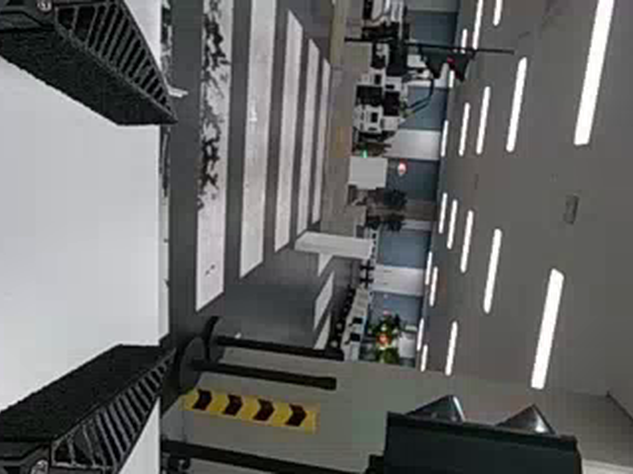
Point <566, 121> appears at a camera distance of 408 centimetres.
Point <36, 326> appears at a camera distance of 46 centimetres.
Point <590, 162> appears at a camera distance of 348 centimetres.
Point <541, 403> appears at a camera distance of 269 centimetres.
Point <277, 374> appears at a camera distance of 243 centimetres.
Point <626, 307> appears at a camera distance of 275 centimetres.
